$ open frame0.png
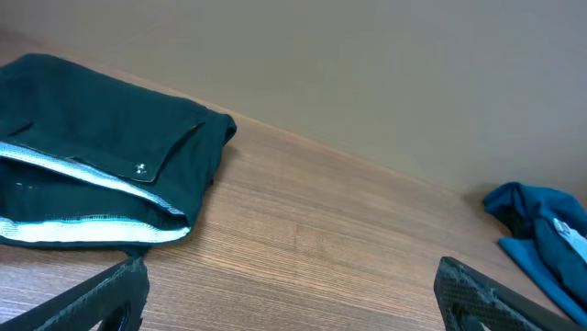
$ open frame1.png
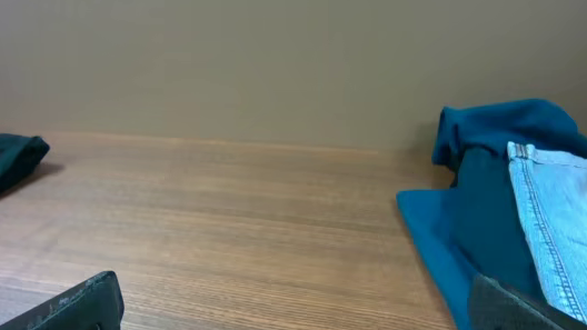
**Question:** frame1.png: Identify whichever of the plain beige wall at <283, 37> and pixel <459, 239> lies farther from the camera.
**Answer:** the plain beige wall at <283, 37>

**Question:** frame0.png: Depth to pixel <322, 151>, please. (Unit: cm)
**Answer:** 61 centimetres

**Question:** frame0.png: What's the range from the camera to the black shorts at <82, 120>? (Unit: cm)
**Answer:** 32 centimetres

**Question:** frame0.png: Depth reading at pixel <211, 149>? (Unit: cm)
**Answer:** 39 centimetres

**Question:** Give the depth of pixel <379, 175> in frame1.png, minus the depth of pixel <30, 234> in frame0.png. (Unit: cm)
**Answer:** 30 centimetres

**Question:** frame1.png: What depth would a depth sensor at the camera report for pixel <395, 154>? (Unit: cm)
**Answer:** 60 centimetres

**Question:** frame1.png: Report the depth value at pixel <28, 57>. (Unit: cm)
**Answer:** 68 centimetres

